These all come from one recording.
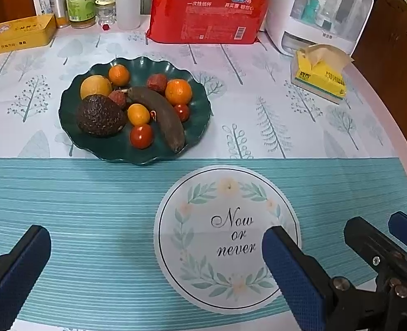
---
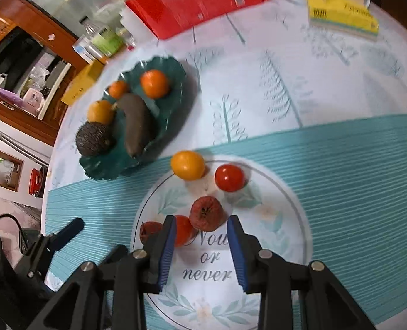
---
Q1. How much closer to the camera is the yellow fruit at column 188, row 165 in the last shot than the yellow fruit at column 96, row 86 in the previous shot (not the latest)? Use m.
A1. 0.175

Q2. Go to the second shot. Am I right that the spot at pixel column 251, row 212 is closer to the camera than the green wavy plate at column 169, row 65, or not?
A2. yes

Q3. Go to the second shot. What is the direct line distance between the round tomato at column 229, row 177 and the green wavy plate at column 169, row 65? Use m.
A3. 0.219

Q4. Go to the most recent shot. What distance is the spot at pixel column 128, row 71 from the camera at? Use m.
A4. 0.308

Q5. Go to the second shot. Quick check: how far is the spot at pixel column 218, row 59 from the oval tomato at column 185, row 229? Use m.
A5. 0.247

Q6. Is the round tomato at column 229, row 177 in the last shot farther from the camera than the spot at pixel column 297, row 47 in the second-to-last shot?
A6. no

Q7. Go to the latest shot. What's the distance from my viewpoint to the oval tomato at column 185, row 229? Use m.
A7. 0.151

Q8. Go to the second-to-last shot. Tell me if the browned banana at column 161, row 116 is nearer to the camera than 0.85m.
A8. yes

